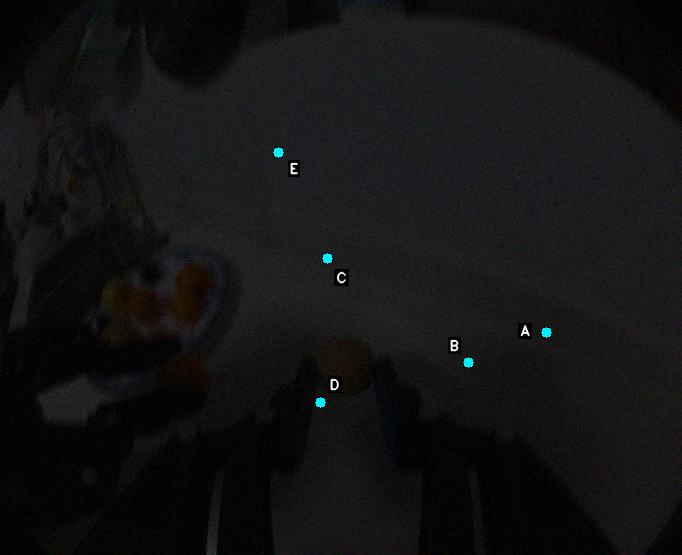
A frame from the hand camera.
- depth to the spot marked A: 0.195 m
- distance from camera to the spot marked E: 0.244 m
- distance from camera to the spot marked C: 0.288 m
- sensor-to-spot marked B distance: 0.190 m
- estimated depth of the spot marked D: 0.175 m
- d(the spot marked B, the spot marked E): 0.272 m
